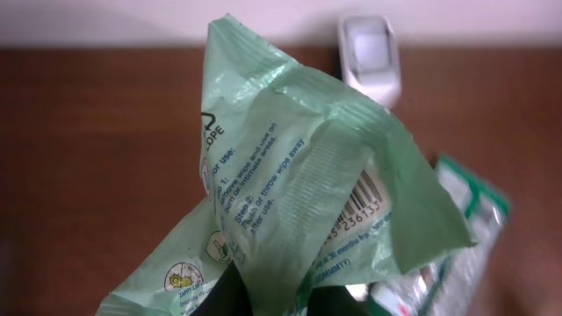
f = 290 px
[request] Pixel (519,96) is how far from the camera in centimeters? Round it.
[reply] 58
[request] How far into the scene is pixel (153,248), counting from the camera in centimeters? Round it.
[reply] 40
[request] Is pixel (46,200) further away from the camera than pixel (326,35)?
[reply] No
[request] What's the camera's distance to pixel (132,30) in centimeters? Round it.
[reply] 44
[request] What's the depth of pixel (495,150) in this frame in centimeters? Round it.
[reply] 53
[request] Report the depth value at pixel (366,50). Use centimeters. Round it.
[reply] 45
